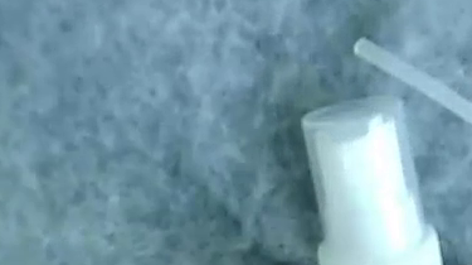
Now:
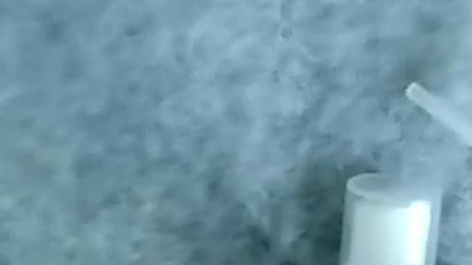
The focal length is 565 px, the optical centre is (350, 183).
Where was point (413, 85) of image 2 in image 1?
[361, 41]
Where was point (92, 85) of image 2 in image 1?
[37, 85]
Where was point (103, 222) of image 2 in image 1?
[75, 218]
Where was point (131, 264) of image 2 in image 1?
[109, 255]
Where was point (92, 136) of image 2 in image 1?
[47, 136]
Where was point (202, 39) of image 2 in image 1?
[134, 25]
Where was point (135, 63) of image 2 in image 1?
[73, 58]
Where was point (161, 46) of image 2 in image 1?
[95, 37]
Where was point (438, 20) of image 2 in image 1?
out of view
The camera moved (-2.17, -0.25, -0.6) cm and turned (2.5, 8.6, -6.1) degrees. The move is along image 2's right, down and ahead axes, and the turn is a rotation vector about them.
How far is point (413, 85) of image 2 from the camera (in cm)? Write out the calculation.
Match in image 1: (361, 41)
Lens distortion: small
Corrected for the turn = (361, 41) rotated by (-2.5, -8.6, 6.1) degrees = (290, 64)
Shift in x = 290 - 413 = -123 px
Pixels from centre = 290 - 350 = -60 px
Depth = (focal length · move right - pixels from centre · move ahead) / shift = (565 · (-2.17) - (-60) · (-0.6)) / (-123) = (-1226.05 - 36) / (-123) = -1262.05 / (-123) = 10.3 cm
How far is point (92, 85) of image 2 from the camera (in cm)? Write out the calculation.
Match in image 1: (37, 85)
Lens distortion: small
Corrected for the turn = (37, 85) rotated by (-2.5, -8.6, 6.1) degrees = (-69, 61)
Shift in x = -69 - 92 = -161 px
Pixels from centre = -69 - 350 = -419 px
Depth = (focal length · move right - pixels from centre · move ahead) / shift = (565 · (-2.17) - (-419) · (-0.6)) / (-161) = (-1226.05 - 251.4) / (-161) = -1477.45 / (-161) = 9.2 cm
